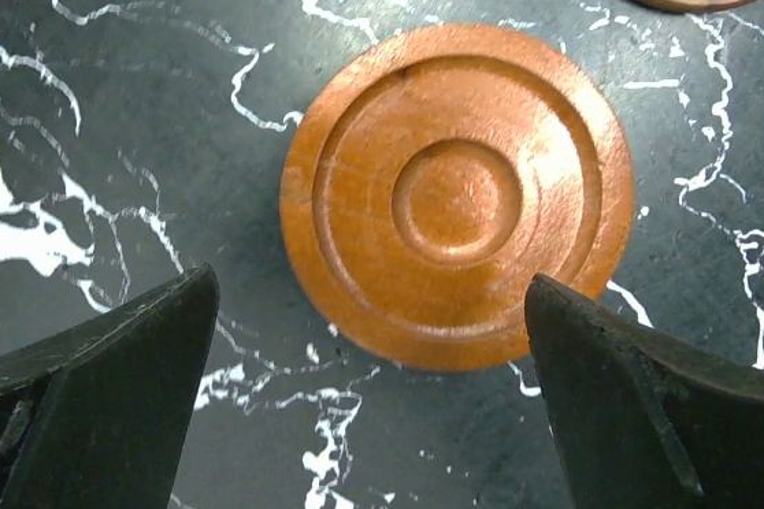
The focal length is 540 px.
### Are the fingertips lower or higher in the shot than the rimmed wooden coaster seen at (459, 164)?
Lower.

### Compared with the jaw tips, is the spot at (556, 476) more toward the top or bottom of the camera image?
Bottom.

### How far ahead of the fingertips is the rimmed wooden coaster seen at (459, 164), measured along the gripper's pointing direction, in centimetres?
About 4.0 centimetres.

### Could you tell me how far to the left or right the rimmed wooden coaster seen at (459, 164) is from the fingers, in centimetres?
Right: 2.8 centimetres.

